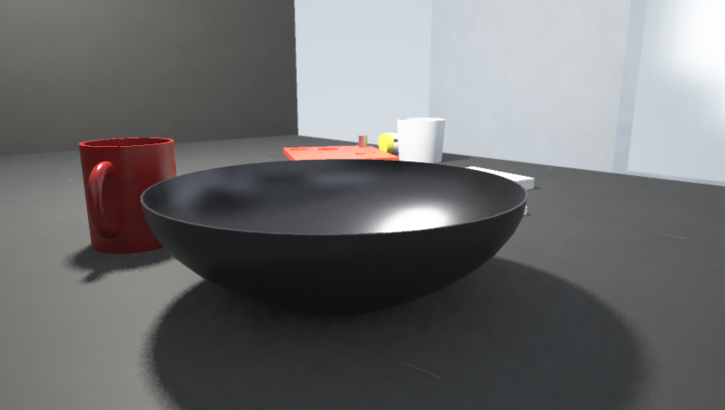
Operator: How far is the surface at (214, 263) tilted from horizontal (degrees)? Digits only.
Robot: 62
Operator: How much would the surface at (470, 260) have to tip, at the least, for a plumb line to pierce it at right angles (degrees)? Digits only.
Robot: 57
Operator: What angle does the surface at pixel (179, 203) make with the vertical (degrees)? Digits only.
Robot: 24
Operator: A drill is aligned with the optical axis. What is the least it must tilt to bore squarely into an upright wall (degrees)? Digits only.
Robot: 13
